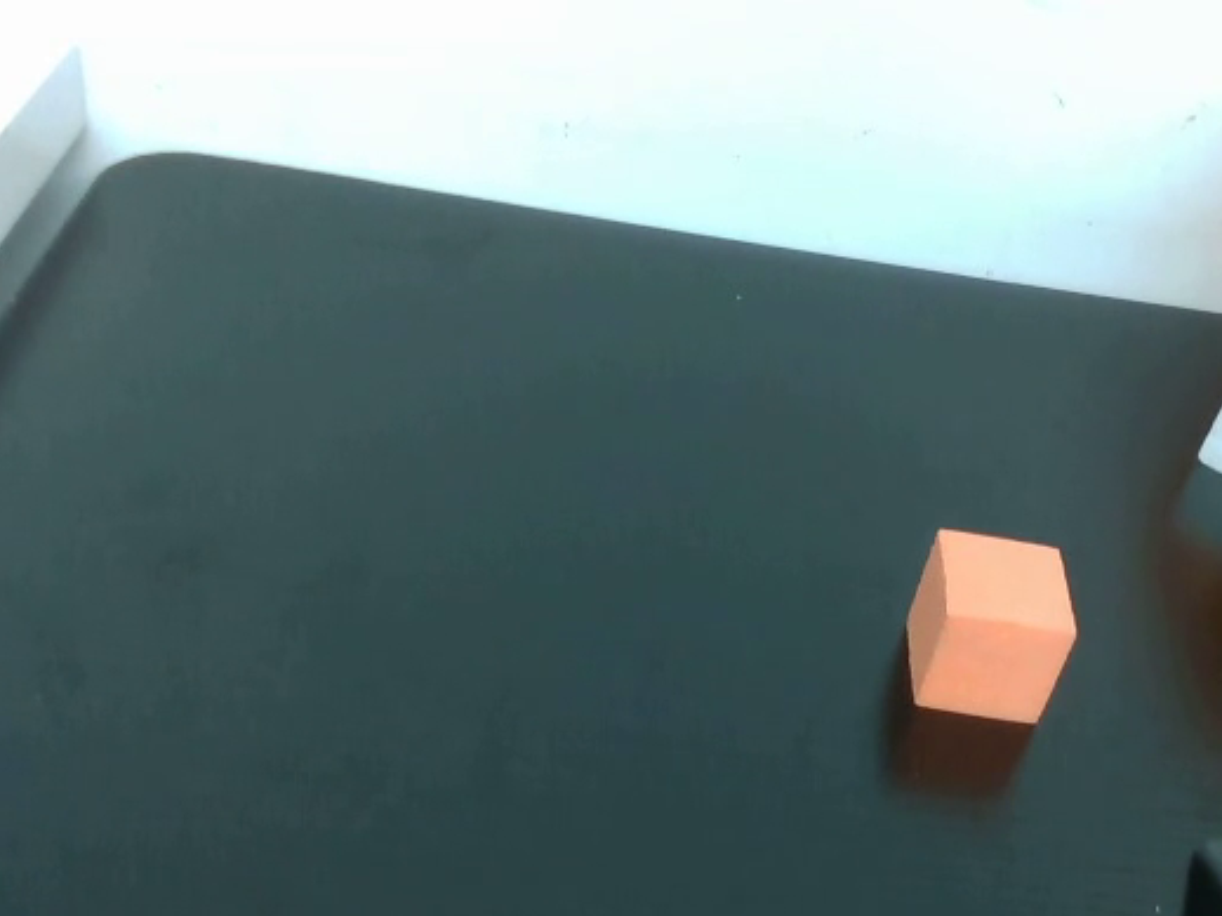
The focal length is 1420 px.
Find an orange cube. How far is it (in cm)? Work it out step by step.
Position in the image: (990, 618)
Endpoints: (977, 713), (1006, 539)
Apparent size = sqrt((1006 - 977)^2 + (713 - 539)^2) = 176 px
True size ≈ 5.1 cm
Distance from the camera = focal length * true size / apparent size = 1420 * 5.1 / 176 = 41.1 cm
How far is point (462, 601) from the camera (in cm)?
40.7
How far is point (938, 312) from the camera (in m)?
0.592
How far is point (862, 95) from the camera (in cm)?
57.8
